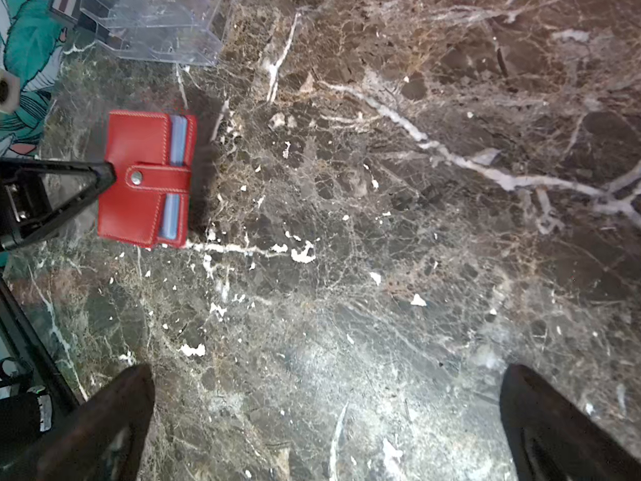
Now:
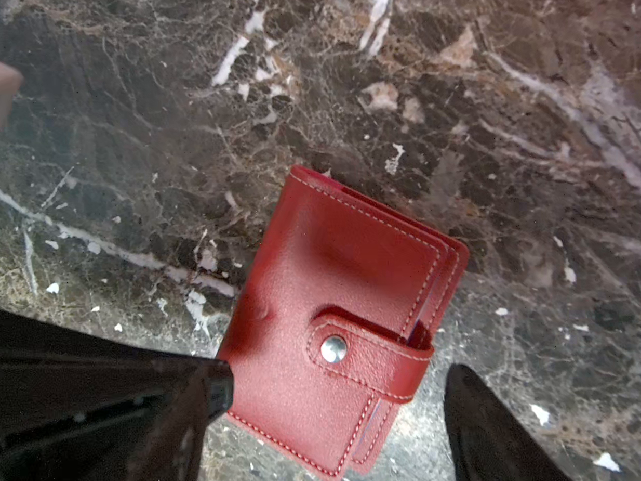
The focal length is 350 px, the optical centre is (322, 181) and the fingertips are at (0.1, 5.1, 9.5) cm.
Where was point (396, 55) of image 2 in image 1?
[282, 98]
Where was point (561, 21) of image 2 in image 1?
[347, 53]
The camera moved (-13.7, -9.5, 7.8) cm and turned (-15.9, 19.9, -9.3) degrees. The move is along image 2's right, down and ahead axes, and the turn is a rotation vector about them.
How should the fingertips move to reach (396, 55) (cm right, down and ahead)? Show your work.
In image 1: (282, 98)
Lens distortion: small
Corrected for the turn = (282, 98) rotated by (15.9, -19.9, 9.3) degrees = (161, -50)
Shift in x = 161 - 396 = -235 px
Pixels from centre = 161 - 322 = -161 px
Depth = (focal length × move right - pixels from centre × move ahead) / shift = (350 × (-13.7) - (-161) × 7.8) / (-235) = (-4795 - (-1255.8)) / (-235) = -3539.2 / (-235) = 15.1 cm
Right of the camera ≈ 3.2 cm
Down from the camera ≈ -5.1 cm
From the fingertips = (right, down, depth) - fingertips = (3.2, -5.1, 15.1) - (0.1, 5.1, 9.5) = (3.1, -10.2, 5.6) cm
Would closing now pinch that exact spot? no
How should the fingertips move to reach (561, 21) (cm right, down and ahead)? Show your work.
In image 1: (347, 53)
Lens distortion: small
Corrected for the turn = (347, 53) rotated by (15.9, -19.9, 9.3) degrees = (251, -83)
Shift in x = 251 - 561 = -310 px
Pixels from centre = 251 - 322 = -71 px
Depth = (focal length × move right - pixels from centre × move ahead) / shift = (350 × (-13.7) - (-71) × 7.8) / (-310) = (-4795 - (-553.8)) / (-310) = -4241.2 / (-310) = 13.7 cm
Right of the camera ≈ 9.4 cm
Down from the camera ≈ -5.9 cm
From the fingertips = (right, down, depth) - fingertips = (9.4, -5.9, 13.7) - (0.1, 5.1, 9.5) = (9.3, -11.0, 4.2) cm
Would closing now pinch that exact spot? no
